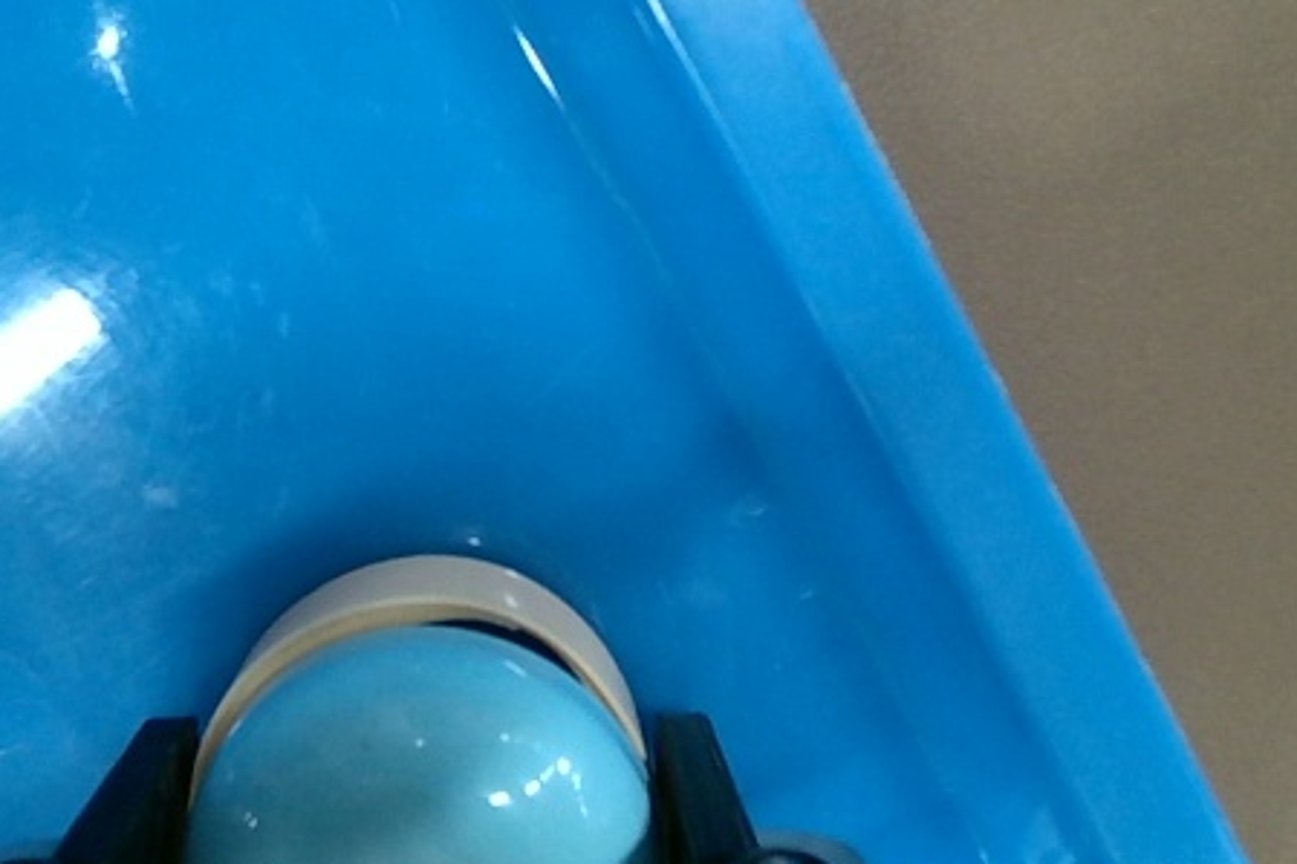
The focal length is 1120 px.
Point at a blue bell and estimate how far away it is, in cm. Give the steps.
Location: (428, 784)
Edges: (192, 798), (651, 798)
Span in the image = 651 - 192 = 459 px
Physical span ≈ 5.2 cm
Depth = focal length · physical span / span in the image = 1120 · 5.2 / 459 = 12.7 cm
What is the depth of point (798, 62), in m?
0.11
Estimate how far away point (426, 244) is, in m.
0.15
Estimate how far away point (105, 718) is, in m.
0.16
